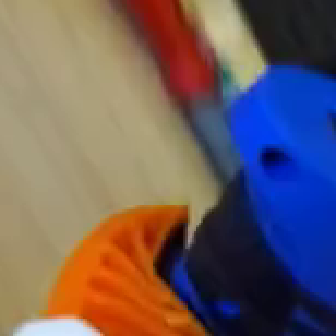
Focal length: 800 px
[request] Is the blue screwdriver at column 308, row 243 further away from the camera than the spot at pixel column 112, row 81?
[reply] No
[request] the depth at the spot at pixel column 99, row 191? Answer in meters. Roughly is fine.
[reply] That's 0.43 m.
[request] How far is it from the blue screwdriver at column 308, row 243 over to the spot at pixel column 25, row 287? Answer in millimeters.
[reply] Around 267 mm.
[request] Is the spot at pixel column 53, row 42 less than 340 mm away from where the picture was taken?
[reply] No
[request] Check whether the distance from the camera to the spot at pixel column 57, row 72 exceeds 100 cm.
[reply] No
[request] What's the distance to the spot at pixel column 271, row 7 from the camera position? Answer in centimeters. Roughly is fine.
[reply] About 200 cm from the camera.
